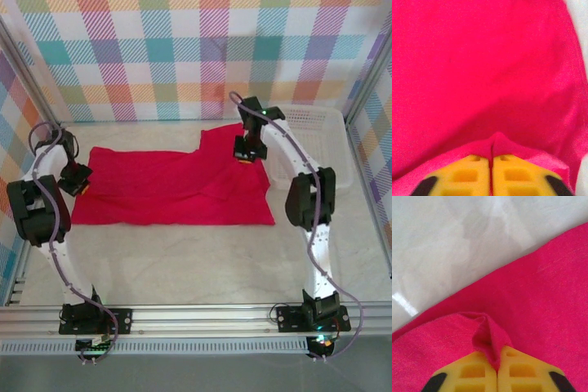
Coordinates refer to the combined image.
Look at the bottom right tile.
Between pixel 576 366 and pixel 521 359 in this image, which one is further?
pixel 576 366

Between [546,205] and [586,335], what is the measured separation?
0.105m

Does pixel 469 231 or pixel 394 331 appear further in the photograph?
pixel 394 331

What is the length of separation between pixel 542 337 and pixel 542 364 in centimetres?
6.3

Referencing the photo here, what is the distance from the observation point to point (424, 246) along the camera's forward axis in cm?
10.9

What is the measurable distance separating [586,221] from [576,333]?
8.6 centimetres

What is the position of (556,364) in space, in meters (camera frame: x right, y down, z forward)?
(0.058, 0.061, 0.136)

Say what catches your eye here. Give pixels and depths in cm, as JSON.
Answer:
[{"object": "red t-shirt", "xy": [559, 302], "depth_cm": 12.1}]

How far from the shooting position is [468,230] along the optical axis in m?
0.107

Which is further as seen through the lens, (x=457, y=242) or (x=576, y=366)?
(x=576, y=366)

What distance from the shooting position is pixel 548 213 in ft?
0.343

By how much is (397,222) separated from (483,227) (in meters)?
0.055

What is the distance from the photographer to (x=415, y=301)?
122 millimetres

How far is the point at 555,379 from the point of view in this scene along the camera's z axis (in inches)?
2.26

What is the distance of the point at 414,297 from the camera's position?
0.121 m

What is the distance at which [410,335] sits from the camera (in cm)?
12.6

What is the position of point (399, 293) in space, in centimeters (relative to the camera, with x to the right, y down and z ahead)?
(-6.7, 0.0, 12.0)

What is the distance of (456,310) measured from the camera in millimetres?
122
